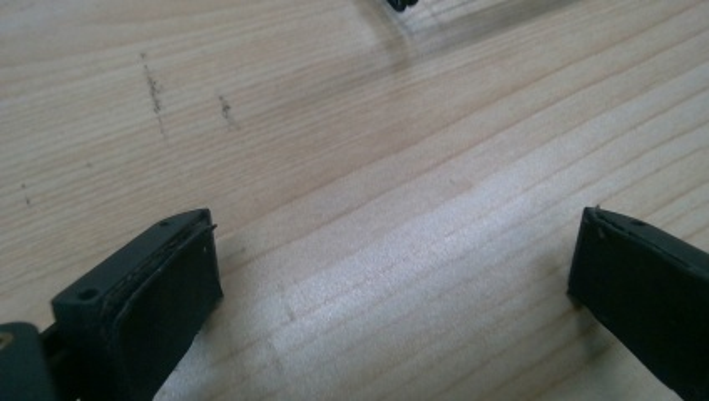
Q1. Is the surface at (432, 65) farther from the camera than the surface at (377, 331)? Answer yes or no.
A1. yes

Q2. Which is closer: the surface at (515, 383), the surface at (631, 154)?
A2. the surface at (515, 383)

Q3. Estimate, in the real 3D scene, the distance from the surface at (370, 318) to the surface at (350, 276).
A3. 13 mm

